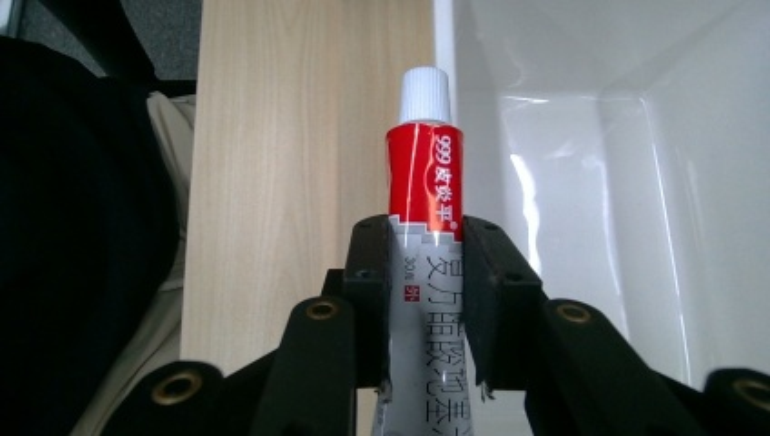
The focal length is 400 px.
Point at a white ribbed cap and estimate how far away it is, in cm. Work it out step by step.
Pixel: (425, 80)
Opposite edges: (402, 95), (447, 95)
Apparent size = 447 - 402 = 45 px
True size ~ 1.4 cm
Depth = focal length * true size / apparent size = 400 * 1.4 / 45 = 12.4 cm
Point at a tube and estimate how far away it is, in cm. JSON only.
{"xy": [424, 404], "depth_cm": 8.7}
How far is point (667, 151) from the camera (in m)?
0.271
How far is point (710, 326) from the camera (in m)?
0.245
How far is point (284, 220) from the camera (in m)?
0.270
